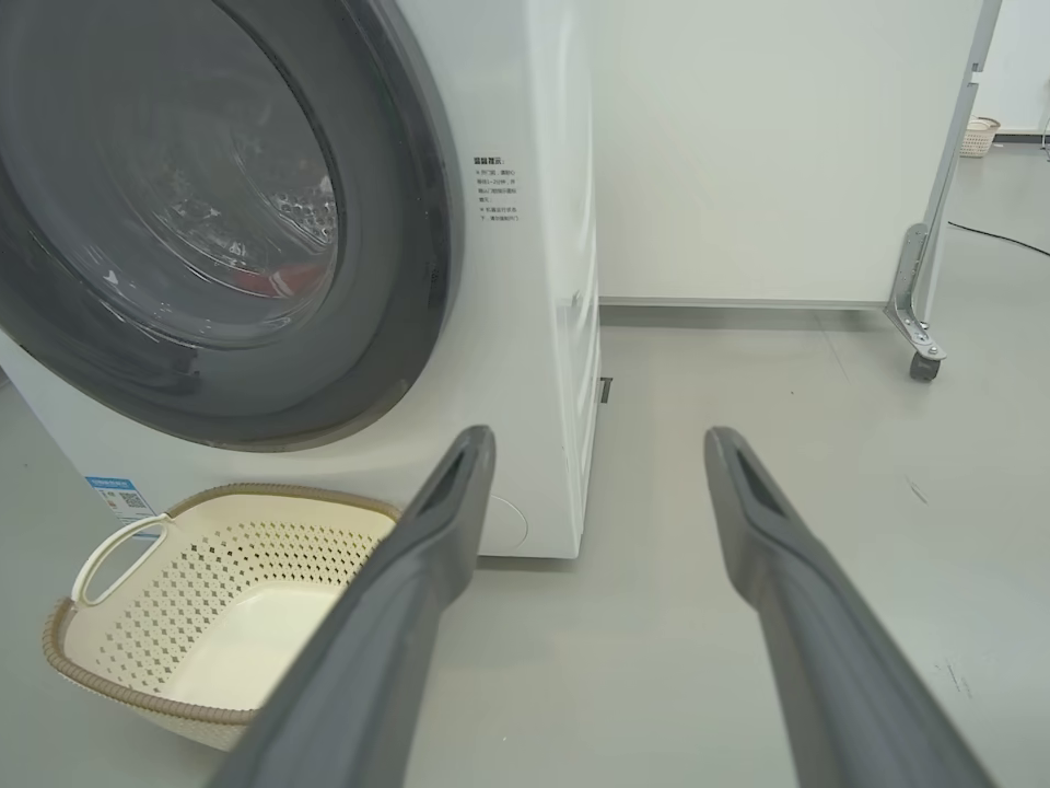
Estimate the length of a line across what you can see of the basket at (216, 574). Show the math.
Actual span ≈ 24.7 cm
Opposite edges: (122, 703), (283, 485)
Span in the image = sqrt((283 - 122)^2 + (703 - 485)^2) = 271 px
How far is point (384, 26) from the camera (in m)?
0.327
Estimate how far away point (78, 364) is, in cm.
48.8
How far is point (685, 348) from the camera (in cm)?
110.4
